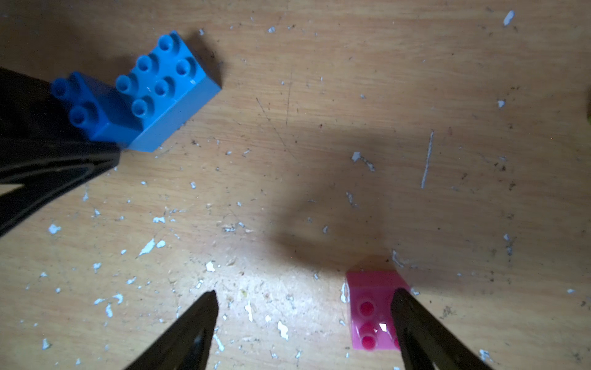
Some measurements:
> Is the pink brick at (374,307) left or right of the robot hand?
From what I can see, right.
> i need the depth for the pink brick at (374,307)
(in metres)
Somewhere near 0.105 meters.
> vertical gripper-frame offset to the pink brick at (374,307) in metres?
Should be 0.011 meters down.
